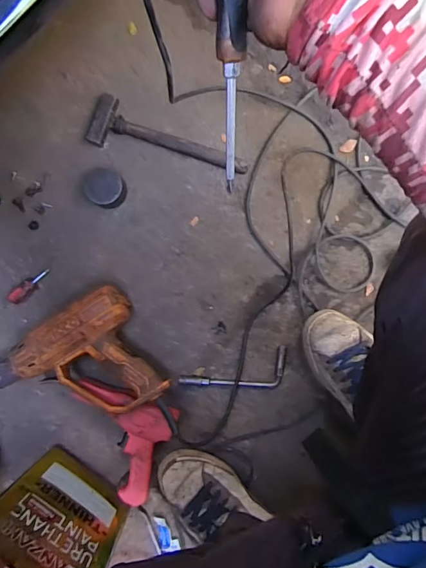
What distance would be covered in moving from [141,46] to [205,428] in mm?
632

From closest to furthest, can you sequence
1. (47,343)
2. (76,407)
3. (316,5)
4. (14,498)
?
1. (316,5)
2. (14,498)
3. (47,343)
4. (76,407)

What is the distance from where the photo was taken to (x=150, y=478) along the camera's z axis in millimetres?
669

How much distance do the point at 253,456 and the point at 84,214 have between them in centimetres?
47.9

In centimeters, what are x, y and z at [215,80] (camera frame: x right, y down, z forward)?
(0.5, -33.8, 69.1)

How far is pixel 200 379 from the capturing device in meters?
0.672

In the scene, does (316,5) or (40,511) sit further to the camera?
(40,511)

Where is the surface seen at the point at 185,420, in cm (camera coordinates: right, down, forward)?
(-4.6, 22.3, 68.0)

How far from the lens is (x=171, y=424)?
61.5cm

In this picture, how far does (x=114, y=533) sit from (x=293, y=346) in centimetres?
37.8

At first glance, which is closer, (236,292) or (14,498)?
(14,498)

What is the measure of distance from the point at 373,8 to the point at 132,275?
1.770 feet

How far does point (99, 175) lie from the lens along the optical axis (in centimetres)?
63.9

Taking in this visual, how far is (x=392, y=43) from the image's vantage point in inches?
7.63

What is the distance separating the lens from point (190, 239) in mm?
678

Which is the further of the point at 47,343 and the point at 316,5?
the point at 47,343

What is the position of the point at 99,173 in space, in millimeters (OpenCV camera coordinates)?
(-175, -170, 639)

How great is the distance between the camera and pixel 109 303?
0.605 meters

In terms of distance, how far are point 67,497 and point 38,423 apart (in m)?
0.154

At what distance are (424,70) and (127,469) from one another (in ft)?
2.197

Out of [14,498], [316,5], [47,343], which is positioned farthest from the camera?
[47,343]

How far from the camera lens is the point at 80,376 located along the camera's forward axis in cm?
66.7

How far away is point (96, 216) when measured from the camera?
0.677m
